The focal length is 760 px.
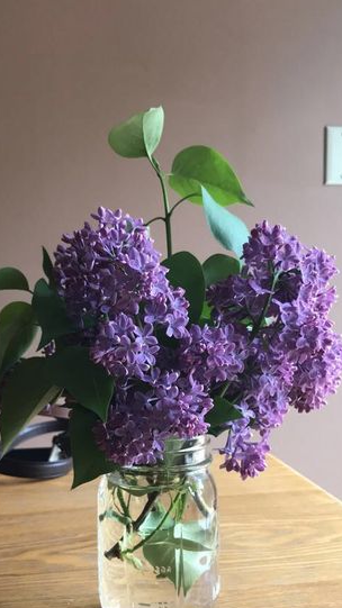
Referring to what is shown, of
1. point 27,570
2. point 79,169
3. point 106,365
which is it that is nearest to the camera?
point 106,365

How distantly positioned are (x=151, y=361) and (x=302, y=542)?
0.33m

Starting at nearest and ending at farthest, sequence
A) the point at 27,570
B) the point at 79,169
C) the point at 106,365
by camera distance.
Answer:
the point at 106,365, the point at 27,570, the point at 79,169

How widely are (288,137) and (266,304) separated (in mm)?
1085

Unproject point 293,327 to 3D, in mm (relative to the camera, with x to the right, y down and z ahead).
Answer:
(79, 16, 494)

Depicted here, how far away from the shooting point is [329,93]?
154cm

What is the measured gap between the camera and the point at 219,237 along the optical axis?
0.54 meters

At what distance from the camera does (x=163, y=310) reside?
0.46m

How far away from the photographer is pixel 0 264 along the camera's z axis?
1.40 meters

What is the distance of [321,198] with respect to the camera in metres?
1.55

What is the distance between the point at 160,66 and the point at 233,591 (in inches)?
43.0

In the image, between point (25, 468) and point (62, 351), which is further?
point (25, 468)

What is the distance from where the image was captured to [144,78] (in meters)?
1.45

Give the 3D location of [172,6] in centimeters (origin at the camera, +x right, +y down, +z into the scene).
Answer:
(0, -55, 145)

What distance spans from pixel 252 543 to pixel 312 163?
1005 millimetres

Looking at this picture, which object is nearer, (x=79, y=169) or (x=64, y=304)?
(x=64, y=304)

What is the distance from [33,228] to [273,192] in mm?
479

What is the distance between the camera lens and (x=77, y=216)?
1435mm

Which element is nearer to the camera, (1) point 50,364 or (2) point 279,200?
(1) point 50,364

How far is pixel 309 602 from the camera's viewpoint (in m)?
0.58

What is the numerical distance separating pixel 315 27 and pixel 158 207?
0.47m

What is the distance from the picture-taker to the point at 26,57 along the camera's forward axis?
4.56 ft

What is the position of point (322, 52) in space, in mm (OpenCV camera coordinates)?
(294, -490, 1537)
